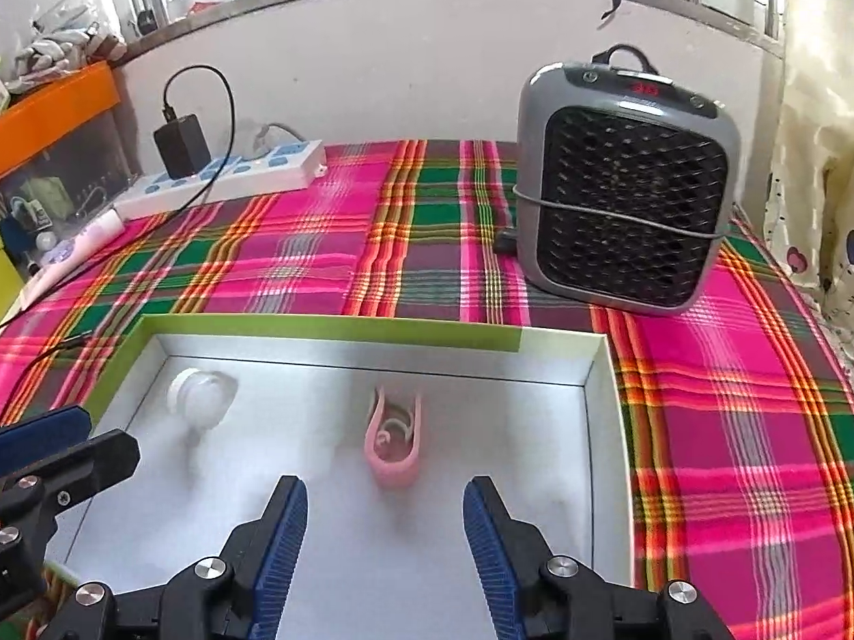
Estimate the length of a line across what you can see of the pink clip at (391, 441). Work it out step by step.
Real size ≈ 3.5 cm
Opposite edges: (388, 488), (395, 403)
Apparent size = √((395 - 388)² + (488 - 403)²) = 85 px
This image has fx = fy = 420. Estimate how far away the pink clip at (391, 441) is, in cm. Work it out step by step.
Distance from the camera = focal length × real size / apparent size = 420 × 3.5 / 85 = 17.3 cm
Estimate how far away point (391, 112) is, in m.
0.448
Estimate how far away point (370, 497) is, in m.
0.167
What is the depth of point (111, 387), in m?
0.192
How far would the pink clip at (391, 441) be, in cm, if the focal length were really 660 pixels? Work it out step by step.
Distance from the camera = focal length × real size / apparent size = 660 × 3.5 / 85 = 27.2 cm
